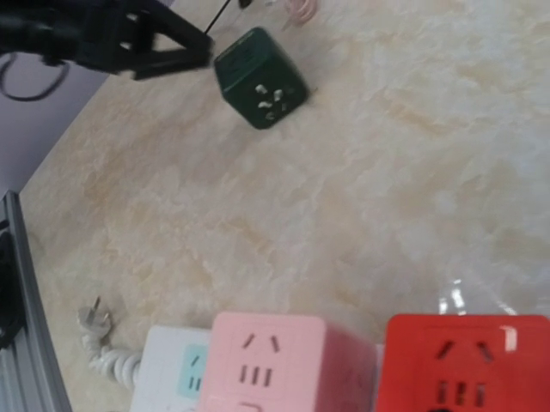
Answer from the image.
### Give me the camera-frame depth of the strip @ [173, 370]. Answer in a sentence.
From the viewpoint of this photo, the strip @ [173, 370] is 278 mm away.

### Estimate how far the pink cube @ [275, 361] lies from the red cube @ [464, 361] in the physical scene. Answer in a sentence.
distance from the red cube @ [464, 361] to the pink cube @ [275, 361] is roughly 75 mm

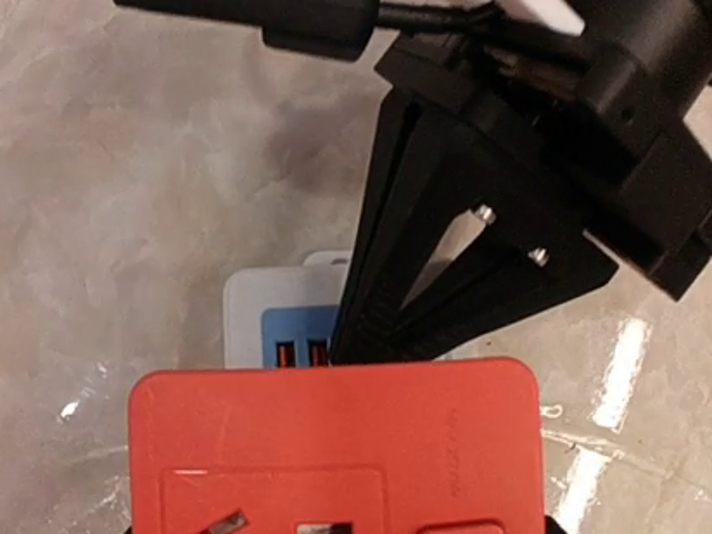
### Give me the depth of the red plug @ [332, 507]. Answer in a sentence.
From the viewpoint of this photo, the red plug @ [332, 507] is 74 mm away.

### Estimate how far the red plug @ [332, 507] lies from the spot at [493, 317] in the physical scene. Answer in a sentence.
distance from the spot at [493, 317] to the red plug @ [332, 507] is roughly 100 mm

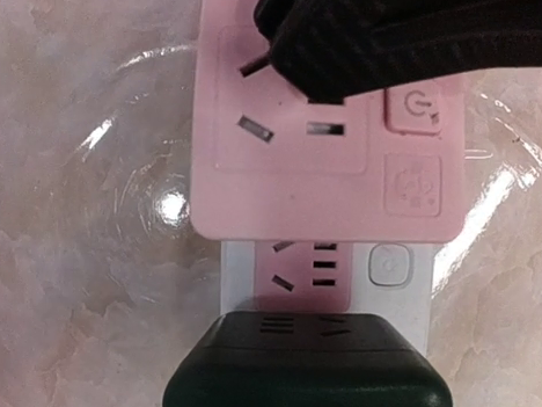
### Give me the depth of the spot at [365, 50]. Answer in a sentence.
From the viewpoint of this photo, the spot at [365, 50] is 60 mm away.

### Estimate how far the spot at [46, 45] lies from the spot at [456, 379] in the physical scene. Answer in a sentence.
distance from the spot at [456, 379] to the spot at [46, 45] is roughly 256 mm

